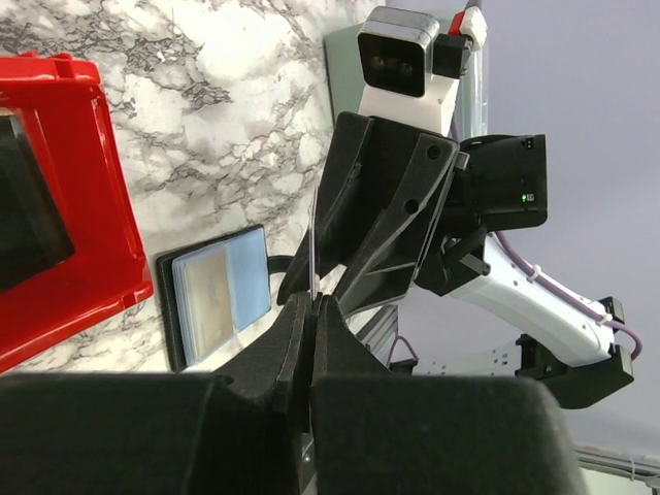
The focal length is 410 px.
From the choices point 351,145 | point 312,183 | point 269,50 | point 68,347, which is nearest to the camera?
point 351,145

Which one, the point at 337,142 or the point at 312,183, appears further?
the point at 312,183

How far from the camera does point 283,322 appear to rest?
0.112 meters

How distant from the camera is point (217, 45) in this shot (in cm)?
38.1

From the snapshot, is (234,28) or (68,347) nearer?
(68,347)

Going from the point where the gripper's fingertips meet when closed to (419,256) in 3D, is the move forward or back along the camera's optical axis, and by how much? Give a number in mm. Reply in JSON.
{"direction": "forward", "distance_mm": 105}

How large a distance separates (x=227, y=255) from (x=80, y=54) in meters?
0.197

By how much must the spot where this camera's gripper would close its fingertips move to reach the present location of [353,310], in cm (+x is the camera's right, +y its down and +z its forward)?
(1.8, 1.4, 7.7)

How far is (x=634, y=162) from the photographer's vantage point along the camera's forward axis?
739mm

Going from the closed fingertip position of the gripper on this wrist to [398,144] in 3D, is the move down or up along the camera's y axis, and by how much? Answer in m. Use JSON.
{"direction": "up", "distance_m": 0.084}

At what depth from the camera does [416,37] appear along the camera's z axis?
21.3 centimetres

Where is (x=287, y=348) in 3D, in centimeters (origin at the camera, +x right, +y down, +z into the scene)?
(-1.1, 2.2, 9.2)

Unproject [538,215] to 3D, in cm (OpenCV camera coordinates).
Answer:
(15.5, -2.8, 30.3)

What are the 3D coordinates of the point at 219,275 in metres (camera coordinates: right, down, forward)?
(-0.107, 0.022, 0.379)

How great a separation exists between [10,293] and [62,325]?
0.067 m

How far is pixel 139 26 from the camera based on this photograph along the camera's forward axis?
0.991ft

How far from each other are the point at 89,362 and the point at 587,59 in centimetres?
90.3

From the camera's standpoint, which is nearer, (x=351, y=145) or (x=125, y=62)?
(x=351, y=145)

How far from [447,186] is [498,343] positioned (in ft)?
2.573

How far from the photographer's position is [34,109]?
0.765 ft

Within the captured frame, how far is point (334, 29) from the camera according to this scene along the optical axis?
2.037ft

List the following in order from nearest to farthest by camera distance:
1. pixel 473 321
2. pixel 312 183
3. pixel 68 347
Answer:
pixel 68 347
pixel 312 183
pixel 473 321

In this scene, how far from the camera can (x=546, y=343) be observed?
42.5 cm

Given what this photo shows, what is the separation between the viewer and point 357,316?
773 millimetres

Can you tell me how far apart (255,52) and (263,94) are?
0.044 m

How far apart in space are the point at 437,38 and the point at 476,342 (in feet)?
2.762

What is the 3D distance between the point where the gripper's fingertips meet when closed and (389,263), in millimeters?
99
